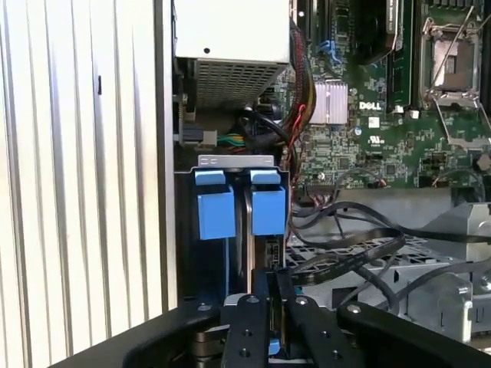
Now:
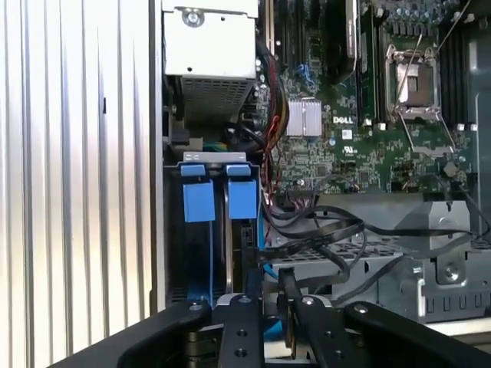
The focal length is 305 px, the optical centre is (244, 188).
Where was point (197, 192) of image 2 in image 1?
[215, 203]
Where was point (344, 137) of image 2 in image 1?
[370, 125]
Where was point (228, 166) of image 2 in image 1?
[252, 172]
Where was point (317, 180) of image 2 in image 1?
[339, 174]
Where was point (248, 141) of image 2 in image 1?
[267, 131]
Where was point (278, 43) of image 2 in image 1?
[301, 14]
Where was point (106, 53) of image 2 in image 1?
[100, 22]
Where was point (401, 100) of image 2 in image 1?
[437, 83]
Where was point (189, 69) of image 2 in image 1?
[207, 50]
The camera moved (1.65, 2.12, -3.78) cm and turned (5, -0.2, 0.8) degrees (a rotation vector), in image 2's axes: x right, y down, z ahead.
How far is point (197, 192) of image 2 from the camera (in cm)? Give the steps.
Match in image 1: (215, 203)
Lens distortion: small
With the camera's turn undone = (215, 203) rotated by (-5, 0.2, -0.8) degrees = (216, 230)
Parallax in y = 230 - 192 = 38 px
Pixels from centre = 230 - 188 = 42 px
Depth = (focal length * move down - pixels from centre * move ahead) / parallax = (305 * 2.12 - 42 * (-3.78)) / 38 = (646.6 - (-158.76)) / 38 = 805.36 / 38 = 21.2 cm
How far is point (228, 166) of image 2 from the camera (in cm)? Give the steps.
Match in image 1: (252, 172)
Lens distortion: small
With the camera's turn undone = (252, 172) rotated by (-5, 0.2, -0.8) degrees = (253, 199)
Parallax in y = 199 - 166 = 33 px
Pixels from centre = 199 - 188 = 11 px
Depth = (focal length * move down - pixels from centre * move ahead) / parallax = (305 * 2.12 - 11 * (-3.78)) / 33 = (646.6 - (-41.58)) / 33 = 688.18 / 33 = 20.9 cm
